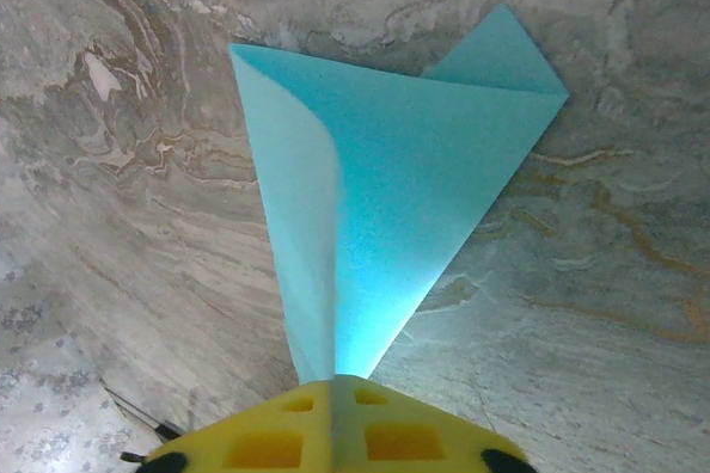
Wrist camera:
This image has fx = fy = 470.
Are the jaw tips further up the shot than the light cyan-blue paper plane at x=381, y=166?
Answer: No.
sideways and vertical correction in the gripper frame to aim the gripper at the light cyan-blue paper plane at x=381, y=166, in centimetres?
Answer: Move 1.1 cm right and 4.0 cm up.
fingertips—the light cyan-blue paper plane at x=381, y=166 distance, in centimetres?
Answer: 5.0 cm away.
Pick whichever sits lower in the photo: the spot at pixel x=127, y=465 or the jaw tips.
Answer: The spot at pixel x=127, y=465 is lower in the photo.
